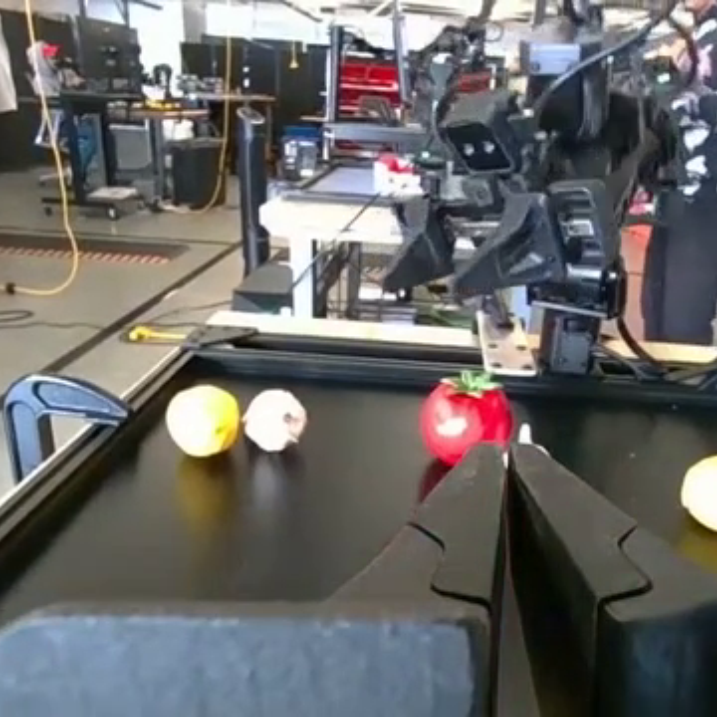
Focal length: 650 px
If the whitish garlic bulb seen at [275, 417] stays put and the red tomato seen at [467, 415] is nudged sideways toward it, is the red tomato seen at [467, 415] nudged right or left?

left

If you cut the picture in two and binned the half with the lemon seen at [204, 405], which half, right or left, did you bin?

left

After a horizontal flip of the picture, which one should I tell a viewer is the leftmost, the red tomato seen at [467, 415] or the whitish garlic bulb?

the red tomato

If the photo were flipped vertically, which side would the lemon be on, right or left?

left

